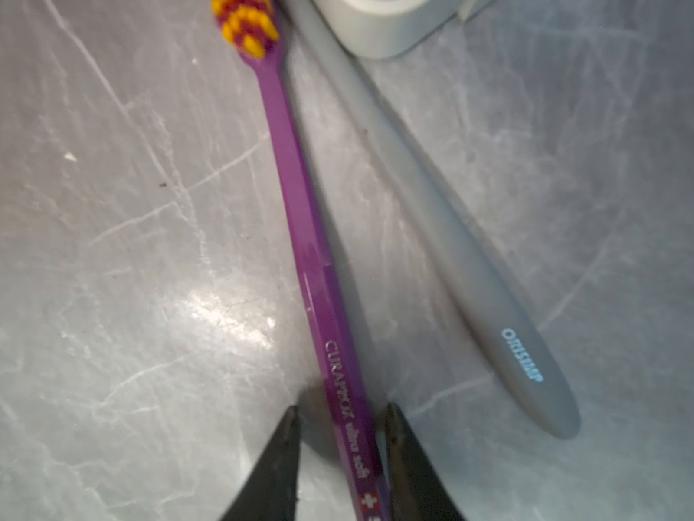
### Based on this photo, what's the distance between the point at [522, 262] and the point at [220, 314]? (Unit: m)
Approximately 0.095 m

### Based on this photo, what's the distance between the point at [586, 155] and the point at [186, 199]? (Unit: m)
Approximately 0.118 m

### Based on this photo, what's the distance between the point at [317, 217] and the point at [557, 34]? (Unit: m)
Approximately 0.080 m

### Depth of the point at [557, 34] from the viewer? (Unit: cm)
Approximately 7.9 cm

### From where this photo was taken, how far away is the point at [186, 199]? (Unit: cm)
Approximately 8.7 cm

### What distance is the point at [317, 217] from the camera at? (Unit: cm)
Approximately 8.5 cm

